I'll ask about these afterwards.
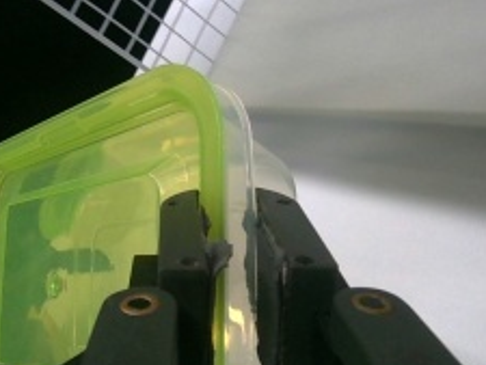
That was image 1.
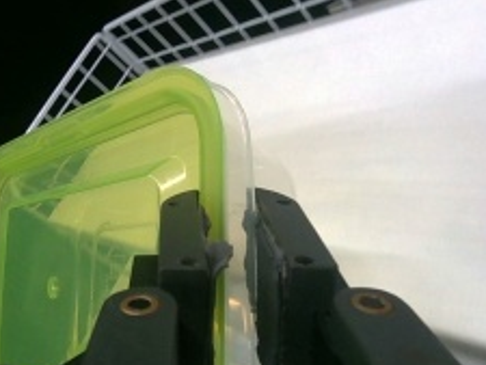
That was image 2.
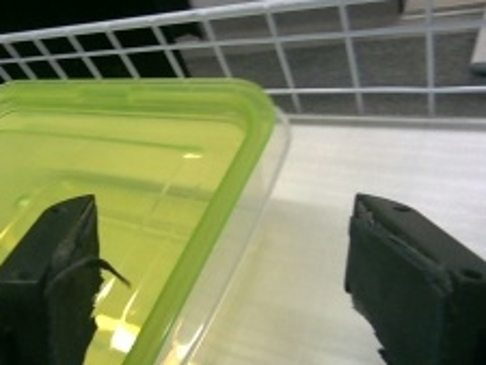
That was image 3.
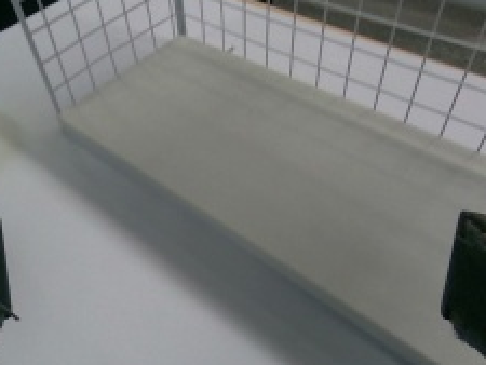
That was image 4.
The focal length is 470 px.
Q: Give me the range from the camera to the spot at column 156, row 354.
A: 259mm
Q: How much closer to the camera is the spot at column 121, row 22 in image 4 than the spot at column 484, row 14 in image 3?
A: 922mm
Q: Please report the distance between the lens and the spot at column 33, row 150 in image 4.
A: 377mm
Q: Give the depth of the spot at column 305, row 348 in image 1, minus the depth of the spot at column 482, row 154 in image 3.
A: -84mm
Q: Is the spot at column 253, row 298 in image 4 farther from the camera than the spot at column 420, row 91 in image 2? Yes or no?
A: Yes
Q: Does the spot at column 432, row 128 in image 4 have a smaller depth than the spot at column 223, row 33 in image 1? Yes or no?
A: Yes
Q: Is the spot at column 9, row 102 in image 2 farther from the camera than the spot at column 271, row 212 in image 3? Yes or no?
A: Yes
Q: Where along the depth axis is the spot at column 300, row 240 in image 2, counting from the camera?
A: 86mm
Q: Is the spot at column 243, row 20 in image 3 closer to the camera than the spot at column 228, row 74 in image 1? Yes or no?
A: No
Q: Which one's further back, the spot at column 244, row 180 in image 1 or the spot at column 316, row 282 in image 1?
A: The spot at column 244, row 180 in image 1
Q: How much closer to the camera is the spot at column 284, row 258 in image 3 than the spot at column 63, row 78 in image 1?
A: 1001mm
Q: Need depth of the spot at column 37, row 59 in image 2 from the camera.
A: 1157mm
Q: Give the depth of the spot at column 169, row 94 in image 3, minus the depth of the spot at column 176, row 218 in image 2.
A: 65mm
